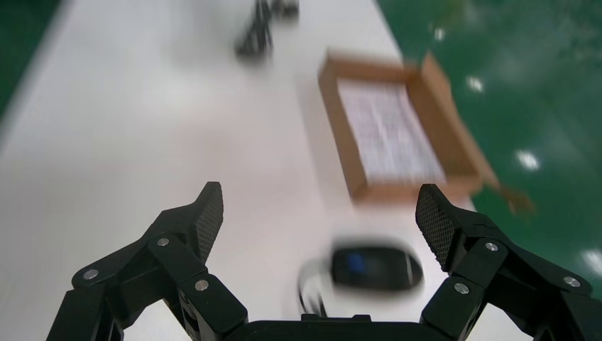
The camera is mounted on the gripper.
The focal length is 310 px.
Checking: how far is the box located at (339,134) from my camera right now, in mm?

I'd say 441 mm.

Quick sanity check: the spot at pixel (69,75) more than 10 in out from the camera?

Yes

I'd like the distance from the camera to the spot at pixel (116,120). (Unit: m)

About 0.394 m from the camera.

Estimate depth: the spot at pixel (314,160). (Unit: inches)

16.6 in or so.

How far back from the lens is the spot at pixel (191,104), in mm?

Roughly 430 mm.

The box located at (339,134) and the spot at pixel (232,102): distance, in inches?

Estimated: 6.3 in.

